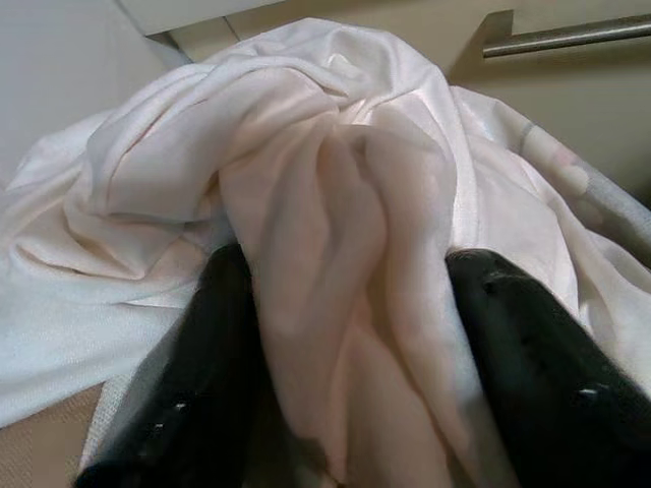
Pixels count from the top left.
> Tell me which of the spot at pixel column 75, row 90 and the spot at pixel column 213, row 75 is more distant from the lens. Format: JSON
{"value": "spot at pixel column 75, row 90"}
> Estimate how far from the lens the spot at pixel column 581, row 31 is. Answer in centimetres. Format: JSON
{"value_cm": 20.8}
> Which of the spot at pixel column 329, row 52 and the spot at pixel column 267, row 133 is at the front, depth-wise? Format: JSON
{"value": "spot at pixel column 267, row 133"}
